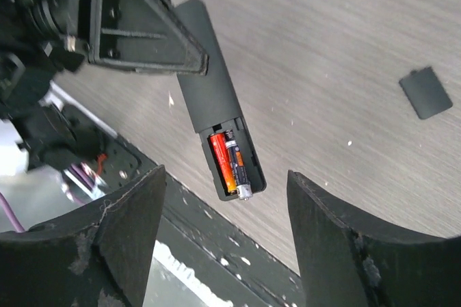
Can you work out the 3D position of the remote control relative to the camera? Please use x right, y down, z forward and give the numbers in mm.
(-17, -45, 214)
Where is the small flat black lid located with respect to the camera? Answer as x, y, z in mm, with axes x right, y down, z forward.
(238, -63, 357)
